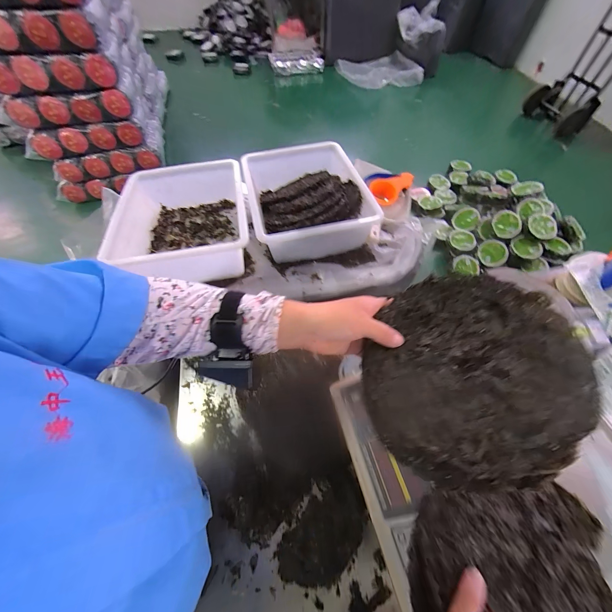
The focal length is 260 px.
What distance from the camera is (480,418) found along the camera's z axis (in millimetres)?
241

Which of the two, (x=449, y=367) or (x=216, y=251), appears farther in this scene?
(x=216, y=251)

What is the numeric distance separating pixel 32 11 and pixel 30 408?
95.22 inches

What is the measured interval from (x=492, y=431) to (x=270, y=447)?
1.575 feet

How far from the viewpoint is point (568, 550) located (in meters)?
0.267

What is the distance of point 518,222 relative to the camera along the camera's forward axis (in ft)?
5.433

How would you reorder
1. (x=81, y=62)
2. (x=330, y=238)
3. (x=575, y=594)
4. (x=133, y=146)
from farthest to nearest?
1. (x=133, y=146)
2. (x=81, y=62)
3. (x=330, y=238)
4. (x=575, y=594)

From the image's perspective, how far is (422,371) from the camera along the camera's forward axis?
0.912 feet

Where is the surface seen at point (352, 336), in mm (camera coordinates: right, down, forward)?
(50, 33, 287)

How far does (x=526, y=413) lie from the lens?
0.232m

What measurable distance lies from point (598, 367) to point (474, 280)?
2.085ft

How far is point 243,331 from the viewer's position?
11.28 inches

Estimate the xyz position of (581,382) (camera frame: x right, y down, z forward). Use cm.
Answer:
(23.8, 6.6, 22.8)

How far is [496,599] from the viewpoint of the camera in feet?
0.788

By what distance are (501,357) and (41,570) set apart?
14.66 inches

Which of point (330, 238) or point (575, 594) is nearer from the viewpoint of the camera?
point (575, 594)

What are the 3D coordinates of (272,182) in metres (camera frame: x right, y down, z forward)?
(-0.104, -0.378, 0.809)

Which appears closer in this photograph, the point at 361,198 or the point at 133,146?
the point at 361,198

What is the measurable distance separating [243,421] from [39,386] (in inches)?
19.25

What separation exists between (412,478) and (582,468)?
0.203 meters

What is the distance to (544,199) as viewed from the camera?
5.801 feet

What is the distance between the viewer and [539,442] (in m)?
0.220

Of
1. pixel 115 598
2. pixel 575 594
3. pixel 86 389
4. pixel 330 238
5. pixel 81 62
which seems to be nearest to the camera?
pixel 115 598
